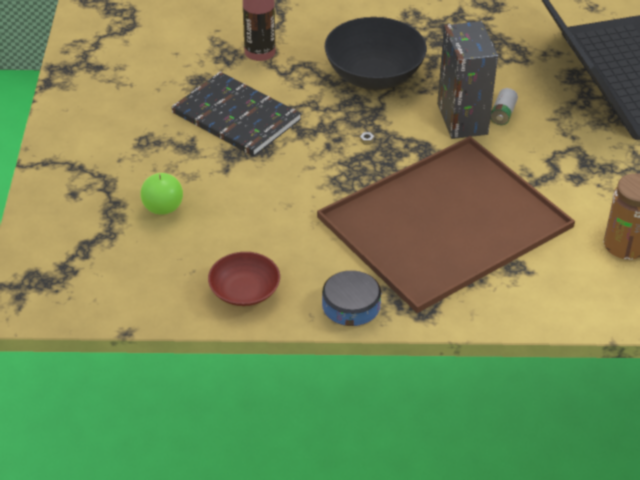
[request] The can @ (351, 298) and the bowl @ (375, 52): how much farther off is the second one? In m, please.
[reply] About 0.46 metres
[request] The tray @ (444, 222) and the surface at (100, 442): how much farther off is the second one? In m, please.
[reply] About 0.75 metres
[request] The box @ (467, 79) and the surface at (329, 463): how much farther off is the second one? In m, please.
[reply] About 0.65 metres
[request] The surface at (620, 49) and the surface at (17, 68): how much farther off is the second one? In m, please.
[reply] About 1.35 metres
[request] What is the Euclidean distance between the tray @ (444, 222) and the box @ (467, 79)? In m, please.
[reply] About 0.24 metres
[request] Looking at this photo, what's the depth of the surface at (164, 181)? In m, please.
[reply] About 2.04 metres
[request] distance camera the surface at (346, 82)
In m, please.
[reply] About 2.32 metres
